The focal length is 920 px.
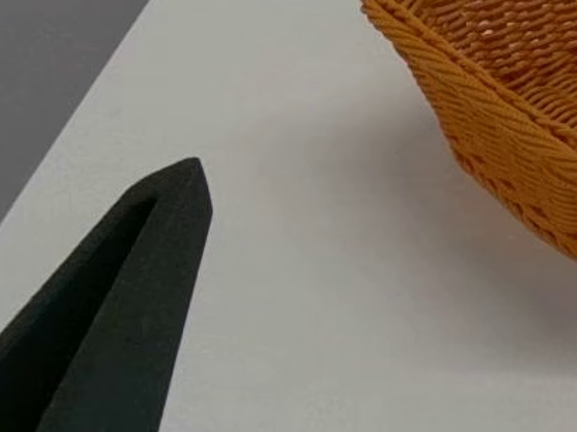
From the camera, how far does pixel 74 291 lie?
0.099 metres

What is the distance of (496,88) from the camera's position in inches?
14.03

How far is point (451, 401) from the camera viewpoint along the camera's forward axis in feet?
1.110

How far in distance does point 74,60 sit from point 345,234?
0.498m

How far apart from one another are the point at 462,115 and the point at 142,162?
16.3cm

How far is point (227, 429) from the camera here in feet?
1.124

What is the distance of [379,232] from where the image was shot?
41.2cm

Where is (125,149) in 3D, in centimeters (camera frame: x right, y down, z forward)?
(-7.6, -3.2, 47.5)

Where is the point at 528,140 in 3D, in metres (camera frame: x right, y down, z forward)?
(0.091, -0.029, 0.339)

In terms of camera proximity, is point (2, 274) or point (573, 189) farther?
point (2, 274)

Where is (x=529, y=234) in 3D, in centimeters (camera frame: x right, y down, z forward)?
(10.8, 0.8, 40.0)

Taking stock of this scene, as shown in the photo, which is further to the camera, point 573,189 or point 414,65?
point 414,65

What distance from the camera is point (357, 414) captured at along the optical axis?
0.341m

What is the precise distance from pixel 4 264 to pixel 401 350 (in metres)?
0.176

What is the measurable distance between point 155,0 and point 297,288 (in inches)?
10.24

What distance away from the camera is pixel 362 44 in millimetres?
529

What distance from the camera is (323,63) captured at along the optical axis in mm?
517

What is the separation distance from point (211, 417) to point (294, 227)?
0.103 meters

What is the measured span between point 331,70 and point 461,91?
15.3 centimetres

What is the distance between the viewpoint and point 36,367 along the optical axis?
9.3cm

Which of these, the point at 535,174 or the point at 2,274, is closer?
the point at 535,174
